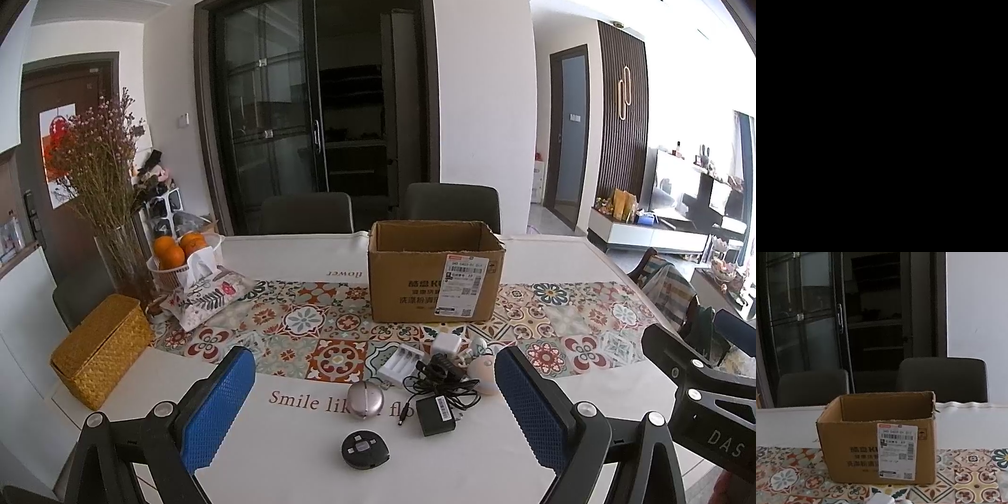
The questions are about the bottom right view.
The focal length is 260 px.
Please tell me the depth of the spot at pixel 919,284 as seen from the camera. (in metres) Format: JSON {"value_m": 1.795}
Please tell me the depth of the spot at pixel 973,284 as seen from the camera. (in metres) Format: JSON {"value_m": 1.506}
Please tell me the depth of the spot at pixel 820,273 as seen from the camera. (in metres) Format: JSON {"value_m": 1.832}
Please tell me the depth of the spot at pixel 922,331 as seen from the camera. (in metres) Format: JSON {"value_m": 1.892}
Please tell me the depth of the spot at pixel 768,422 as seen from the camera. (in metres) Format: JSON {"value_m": 0.948}
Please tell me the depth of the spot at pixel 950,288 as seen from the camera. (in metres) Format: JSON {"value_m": 1.547}
